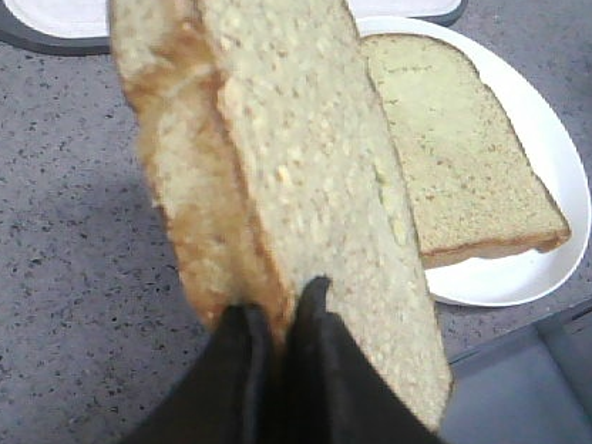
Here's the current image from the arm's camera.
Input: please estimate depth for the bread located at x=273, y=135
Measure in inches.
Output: 5.1 inches
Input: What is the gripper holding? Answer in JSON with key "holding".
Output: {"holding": "slice of bread"}
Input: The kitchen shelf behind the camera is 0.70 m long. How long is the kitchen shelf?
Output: 0.70 m
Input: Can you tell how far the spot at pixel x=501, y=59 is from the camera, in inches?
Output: 18.6 inches
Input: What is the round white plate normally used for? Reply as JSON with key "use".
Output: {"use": "serving food"}
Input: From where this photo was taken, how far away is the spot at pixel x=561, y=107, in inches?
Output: 18.5 inches
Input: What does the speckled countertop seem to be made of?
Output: Stone or a stone-like material
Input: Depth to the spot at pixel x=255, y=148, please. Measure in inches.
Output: 4.8 inches
